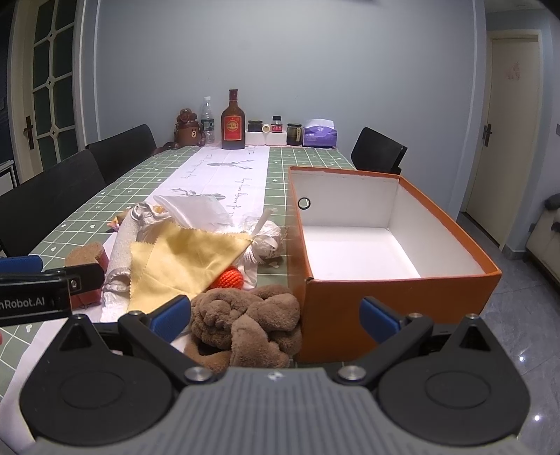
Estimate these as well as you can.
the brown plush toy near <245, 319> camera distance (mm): 212
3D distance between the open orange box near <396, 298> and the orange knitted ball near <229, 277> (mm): 193
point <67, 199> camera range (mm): 528
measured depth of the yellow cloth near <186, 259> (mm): 314
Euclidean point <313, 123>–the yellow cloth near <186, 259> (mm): 1013
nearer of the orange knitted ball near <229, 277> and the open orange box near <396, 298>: open orange box
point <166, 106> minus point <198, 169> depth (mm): 290
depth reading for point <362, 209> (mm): 483
